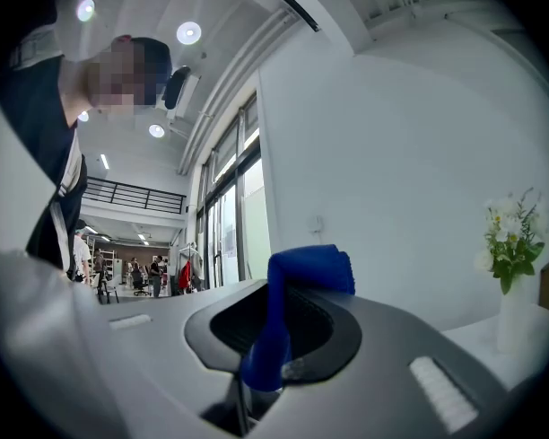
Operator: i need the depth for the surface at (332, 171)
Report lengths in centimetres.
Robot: ~68.7 cm
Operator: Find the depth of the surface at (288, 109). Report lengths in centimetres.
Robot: ~100.3 cm
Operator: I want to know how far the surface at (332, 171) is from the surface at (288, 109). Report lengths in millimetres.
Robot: ~805 mm
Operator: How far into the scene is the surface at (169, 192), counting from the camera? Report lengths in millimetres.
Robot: ~4424 mm
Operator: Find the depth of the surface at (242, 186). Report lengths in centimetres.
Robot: ~204.4 cm
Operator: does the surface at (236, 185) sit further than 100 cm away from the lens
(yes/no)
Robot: Yes
